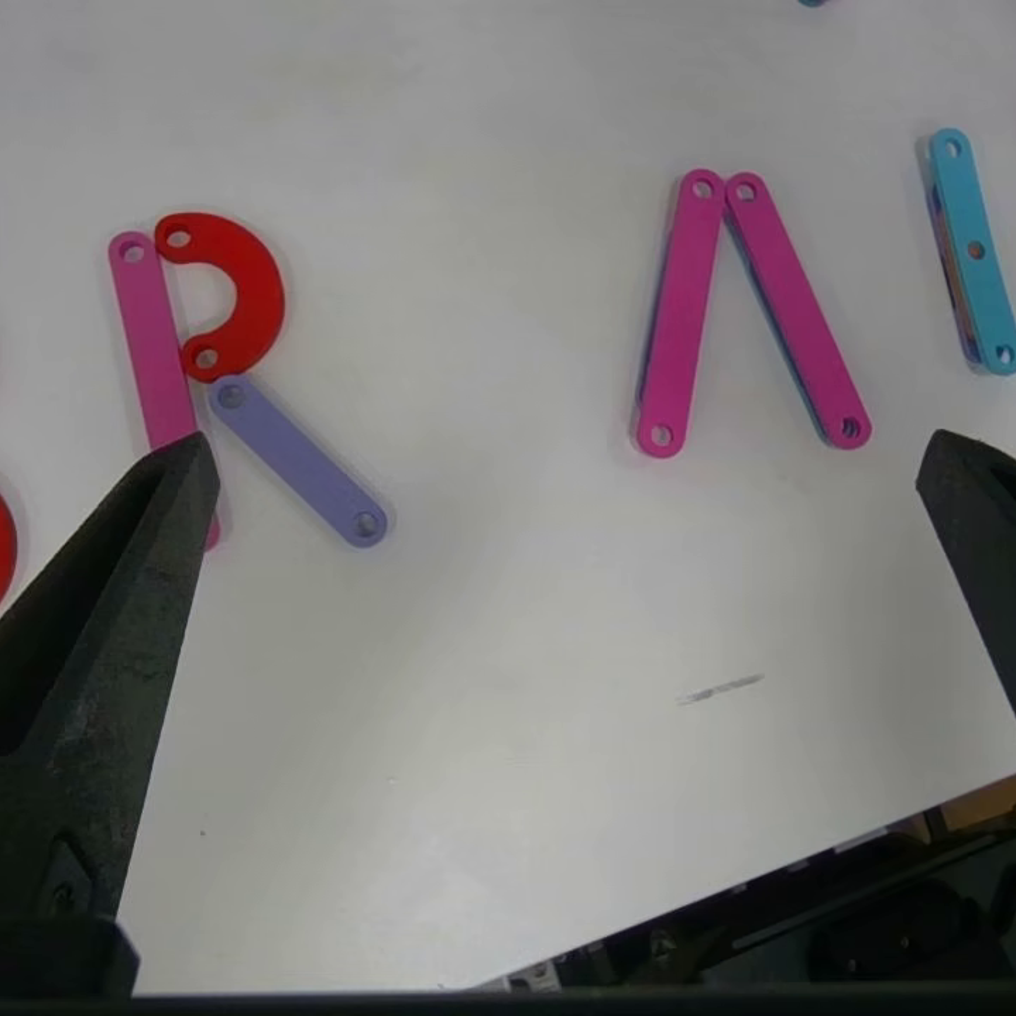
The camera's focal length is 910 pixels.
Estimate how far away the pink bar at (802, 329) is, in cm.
40.4
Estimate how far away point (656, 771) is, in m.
0.360
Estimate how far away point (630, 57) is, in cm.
41.5
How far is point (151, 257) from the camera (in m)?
0.358
